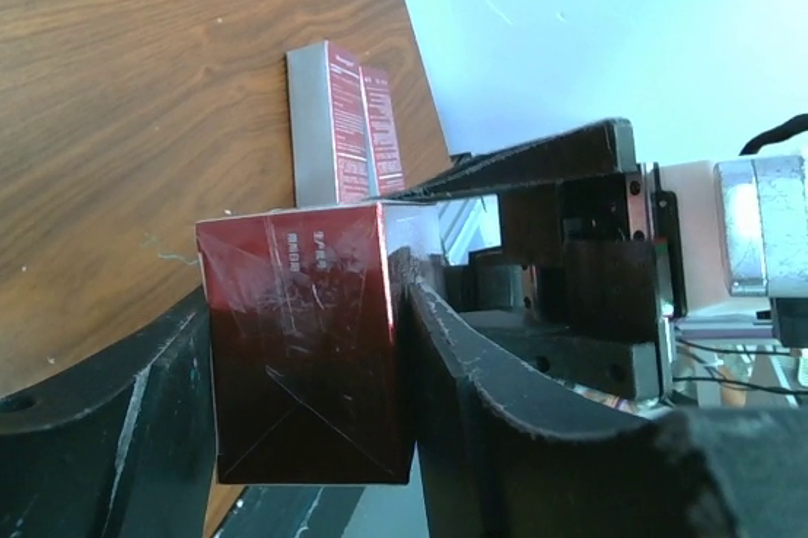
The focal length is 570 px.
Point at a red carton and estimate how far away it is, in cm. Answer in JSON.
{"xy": [304, 283], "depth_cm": 12.0}
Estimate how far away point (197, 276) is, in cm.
36.3
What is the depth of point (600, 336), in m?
0.222
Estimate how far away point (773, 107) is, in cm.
65.7
